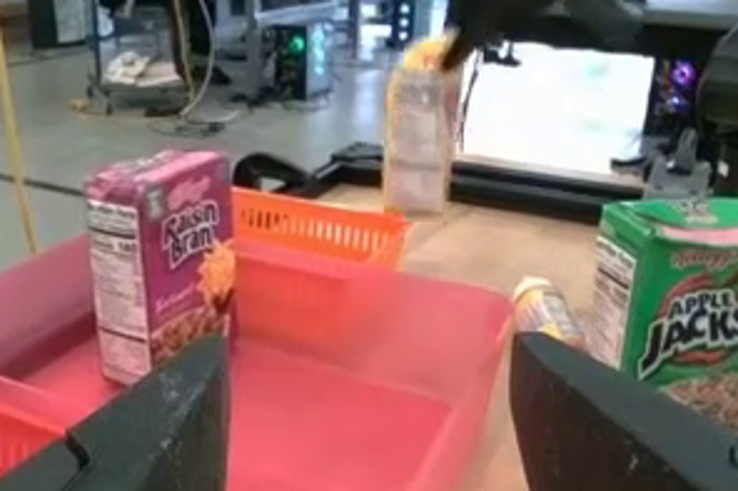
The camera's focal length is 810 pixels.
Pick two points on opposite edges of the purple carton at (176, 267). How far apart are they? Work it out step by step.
True span ≈ 7.8 cm
Edge pixels: (90, 272), (232, 264)
Span in pixels = sqrt((232 - 90)^2 + (272 - 264)^2) = 142 px
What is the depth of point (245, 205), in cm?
59.2
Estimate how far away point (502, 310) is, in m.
0.41
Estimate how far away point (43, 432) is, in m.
0.31
